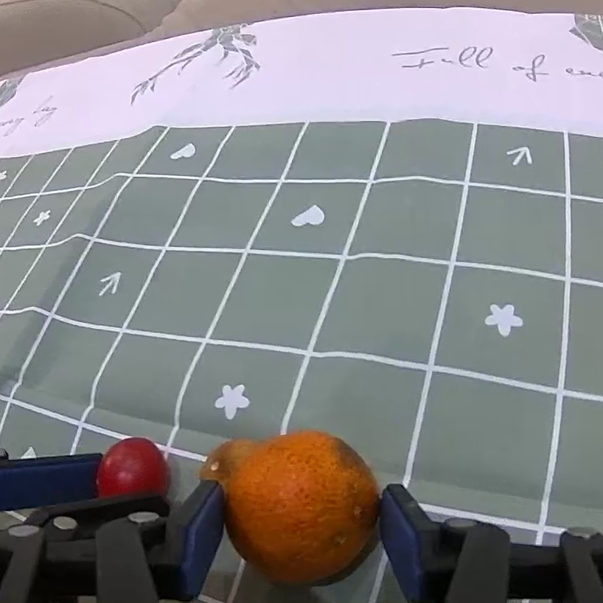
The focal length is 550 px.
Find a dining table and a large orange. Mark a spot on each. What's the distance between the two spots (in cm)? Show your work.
Dining table: at (312, 299), depth ≈ 22.5 cm
Large orange: at (301, 506), depth ≈ 13.3 cm
Difference across the image ≈ 6.2 cm
Depth difference = 22.5 - 13.3 = 9.2 cm
Total distance = √(difference across the image² + depth difference²) = √(6.2² + 9.2²) = 11.1 cm
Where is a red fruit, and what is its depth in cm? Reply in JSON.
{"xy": [132, 466], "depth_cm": 18.9}
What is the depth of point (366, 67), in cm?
30.6
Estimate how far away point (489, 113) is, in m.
0.257
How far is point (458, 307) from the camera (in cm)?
20.4
